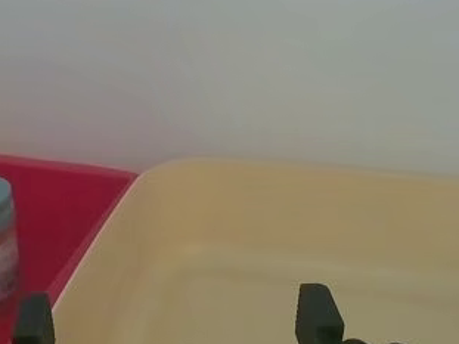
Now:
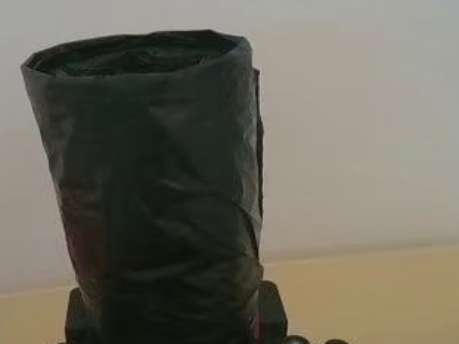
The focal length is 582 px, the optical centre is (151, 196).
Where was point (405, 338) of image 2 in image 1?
out of view
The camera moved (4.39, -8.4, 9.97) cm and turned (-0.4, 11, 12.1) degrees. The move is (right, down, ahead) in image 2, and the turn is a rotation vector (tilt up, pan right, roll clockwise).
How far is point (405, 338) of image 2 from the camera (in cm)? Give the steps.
Match in image 1: out of view, so can't triangulate
Estimated depth: about 31.3 cm
